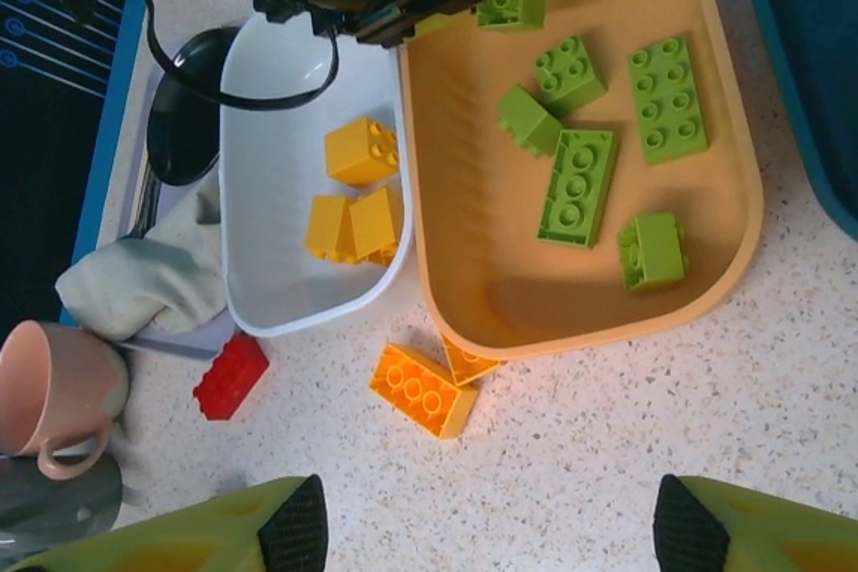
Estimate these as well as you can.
**How far is the orange tray at 511,295 displaced sideways from the gripper fingers? (in inches)**
right: 0.6 inches

**What left-right shift would put the TCP in line with the yellow brick at 361,150?
[a] left: 3.2 inches
[b] right: 3.2 inches**
a

**What advance is still needed to bring the fingertips level with the yellow brick at 361,150?
[a] 12.5 inches
[b] 26.0 inches**
a

